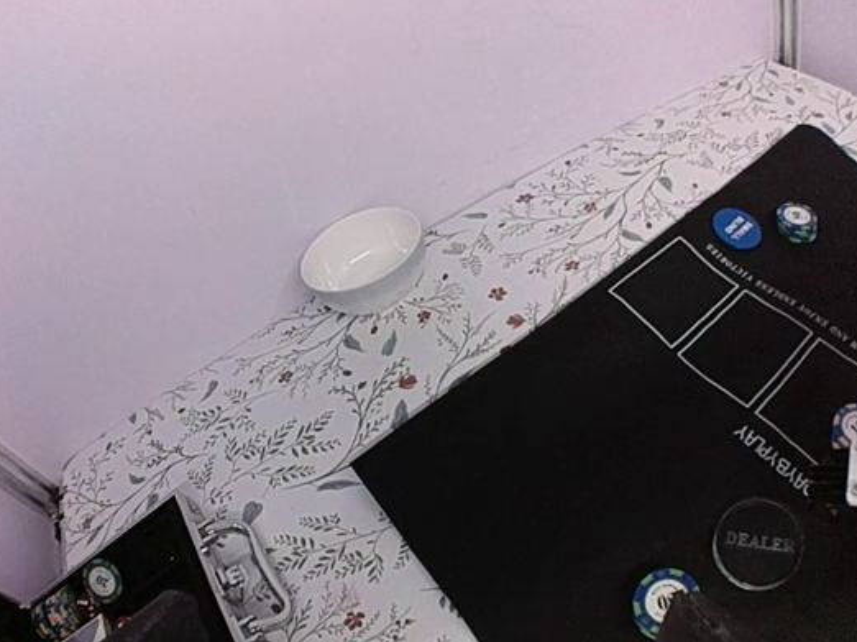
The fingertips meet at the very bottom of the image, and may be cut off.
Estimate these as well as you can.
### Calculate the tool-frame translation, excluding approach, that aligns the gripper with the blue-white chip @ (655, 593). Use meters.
The gripper should go 0.130m to the right and 0.164m down.

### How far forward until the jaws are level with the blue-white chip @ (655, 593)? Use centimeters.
Around 13.4cm to go.

